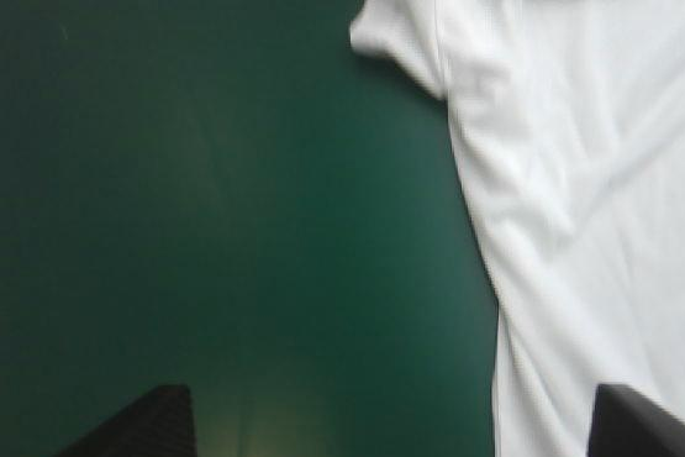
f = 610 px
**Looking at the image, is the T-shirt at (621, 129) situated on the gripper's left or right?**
right

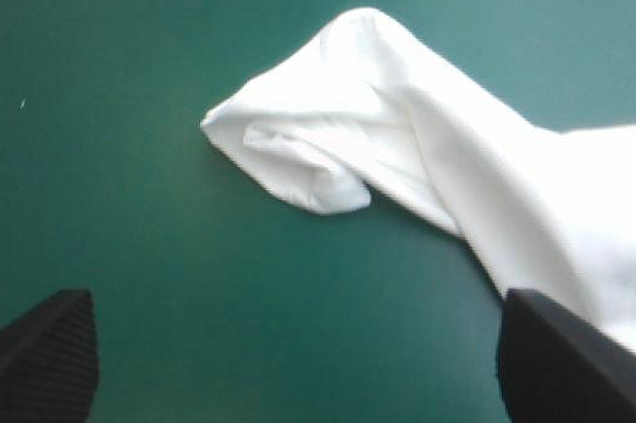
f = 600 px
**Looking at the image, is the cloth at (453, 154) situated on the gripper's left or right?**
right

